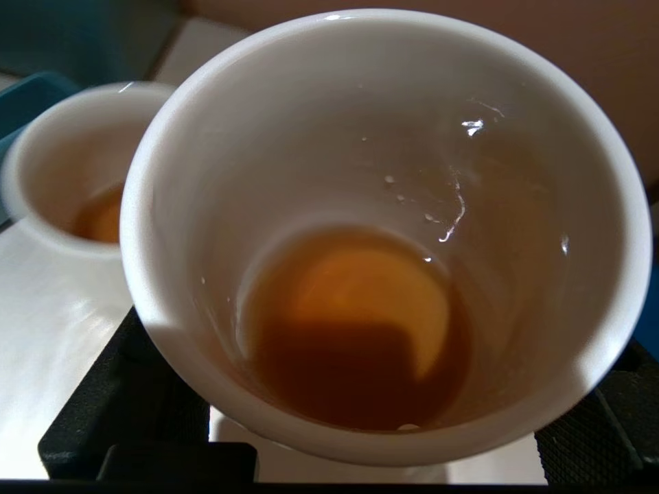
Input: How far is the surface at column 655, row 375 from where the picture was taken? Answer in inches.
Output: 2.9in or so.
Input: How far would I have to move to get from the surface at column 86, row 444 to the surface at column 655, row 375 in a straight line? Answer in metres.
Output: About 0.091m apart.
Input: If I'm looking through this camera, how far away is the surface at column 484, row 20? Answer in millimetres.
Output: Estimated at 345mm.
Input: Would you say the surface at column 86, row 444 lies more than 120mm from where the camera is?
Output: Nope
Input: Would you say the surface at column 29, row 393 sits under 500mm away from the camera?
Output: Yep
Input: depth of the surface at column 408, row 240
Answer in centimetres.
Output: Approximately 12.4cm.
